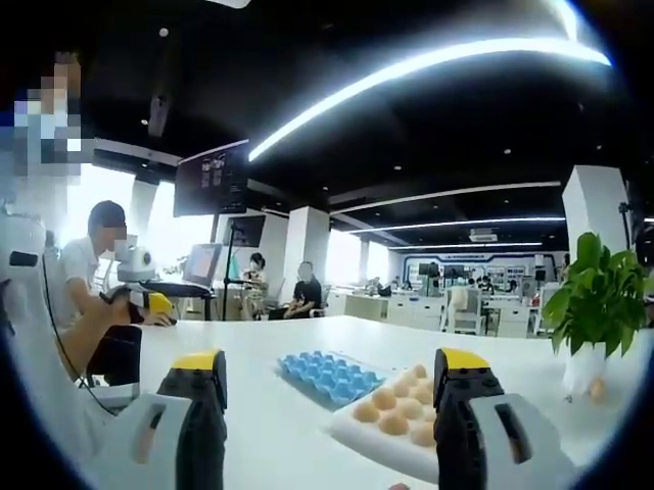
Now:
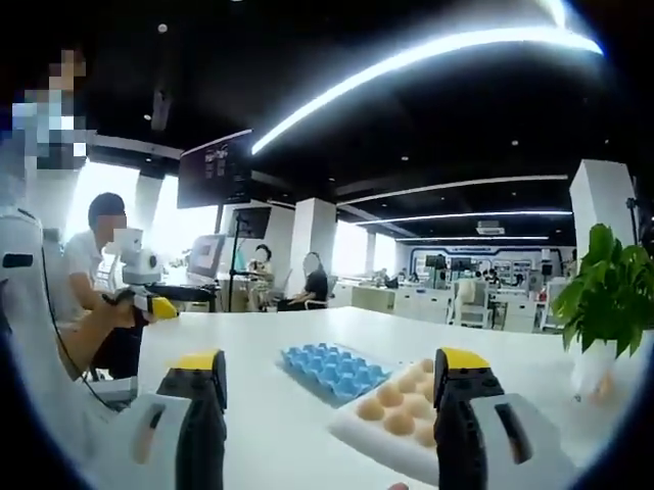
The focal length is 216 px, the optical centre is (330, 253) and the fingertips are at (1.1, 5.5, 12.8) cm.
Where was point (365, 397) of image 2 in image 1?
[360, 401]
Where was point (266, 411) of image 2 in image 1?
[265, 415]
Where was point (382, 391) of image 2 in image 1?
[377, 395]
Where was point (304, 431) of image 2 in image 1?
[302, 433]
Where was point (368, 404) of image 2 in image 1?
[363, 407]
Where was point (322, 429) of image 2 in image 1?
[319, 431]
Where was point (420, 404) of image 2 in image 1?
[413, 407]
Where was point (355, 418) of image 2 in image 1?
[351, 420]
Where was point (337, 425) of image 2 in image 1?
[334, 427]
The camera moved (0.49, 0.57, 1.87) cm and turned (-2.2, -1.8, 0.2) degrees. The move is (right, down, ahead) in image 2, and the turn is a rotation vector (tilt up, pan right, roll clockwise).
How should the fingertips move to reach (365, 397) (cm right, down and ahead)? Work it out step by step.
Same point in image 1: (360, 401)
Lens distortion: too large to triangulate
Depth ~ 28.7 cm
Right of the camera ~ 5.7 cm
Down from the camera ~ 23.2 cm
Offset = (right, down, depth) - fingertips = (5.7, 23.2, 28.7) - (1.1, 5.5, 12.8) = (4.6, 17.7, 15.9) cm
If I closed now, would that point be between the fingertips? no
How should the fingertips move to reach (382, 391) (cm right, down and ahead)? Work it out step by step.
Same point in image 1: (377, 395)
Lens distortion: too large to triangulate
Depth ~ 29.2 cm
Right of the camera ~ 8.6 cm
Down from the camera ~ 22.5 cm
Offset = (right, down, depth) - fingertips = (8.6, 22.5, 29.2) - (1.1, 5.5, 12.8) = (7.5, 17.0, 16.4) cm
If I closed now, would that point be between the fingertips? no
